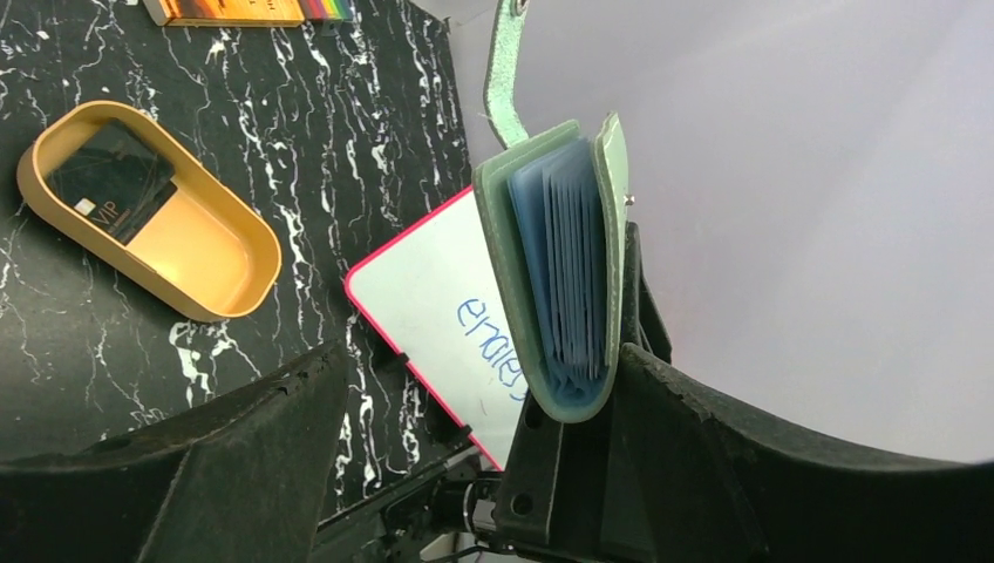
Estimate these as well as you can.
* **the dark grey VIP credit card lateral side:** left
